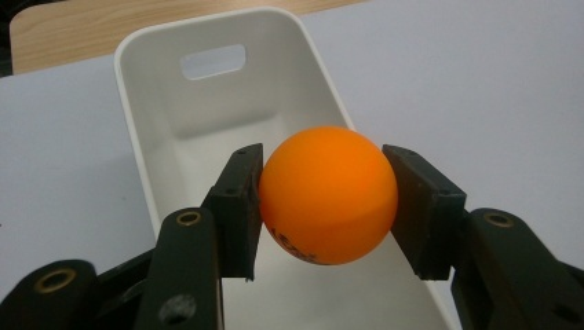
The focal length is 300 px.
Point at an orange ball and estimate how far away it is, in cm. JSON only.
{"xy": [327, 180], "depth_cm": 8.1}
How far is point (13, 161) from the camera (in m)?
0.23
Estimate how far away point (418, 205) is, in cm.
8.1
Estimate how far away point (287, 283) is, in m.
0.21
